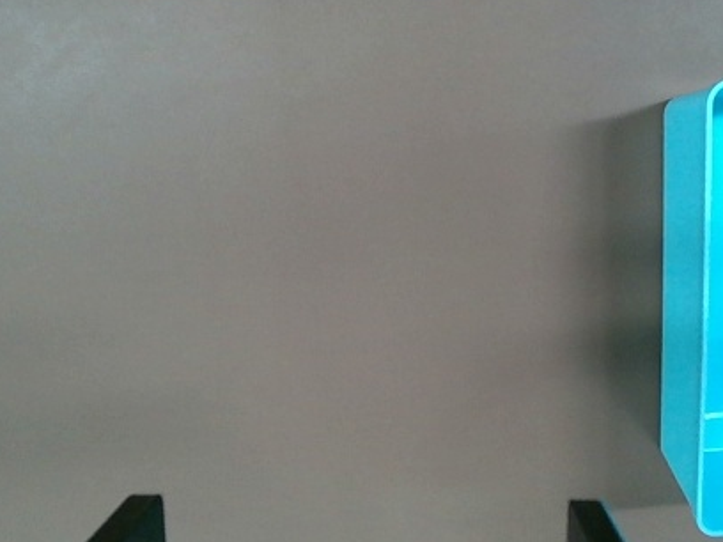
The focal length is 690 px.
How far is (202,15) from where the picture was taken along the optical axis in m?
0.512

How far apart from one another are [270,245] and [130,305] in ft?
0.409

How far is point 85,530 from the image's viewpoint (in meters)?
0.618

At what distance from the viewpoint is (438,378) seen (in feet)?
1.858

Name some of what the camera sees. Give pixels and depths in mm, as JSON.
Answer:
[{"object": "bin", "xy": [688, 369], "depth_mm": 476}]

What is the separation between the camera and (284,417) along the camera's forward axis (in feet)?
1.910

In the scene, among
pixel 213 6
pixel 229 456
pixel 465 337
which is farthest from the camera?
pixel 229 456

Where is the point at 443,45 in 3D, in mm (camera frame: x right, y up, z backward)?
(62, 169, -506)

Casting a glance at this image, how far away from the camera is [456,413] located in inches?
22.56

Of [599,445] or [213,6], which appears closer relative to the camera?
[213,6]

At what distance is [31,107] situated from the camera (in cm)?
53.5

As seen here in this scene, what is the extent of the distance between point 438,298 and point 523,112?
0.160 metres

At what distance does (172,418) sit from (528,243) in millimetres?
328

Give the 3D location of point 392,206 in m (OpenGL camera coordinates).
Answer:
(0.025, 0.051, -0.536)

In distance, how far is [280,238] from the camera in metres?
0.547

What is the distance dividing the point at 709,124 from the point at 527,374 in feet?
0.810

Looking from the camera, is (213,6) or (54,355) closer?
(213,6)

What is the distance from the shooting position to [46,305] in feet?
1.874
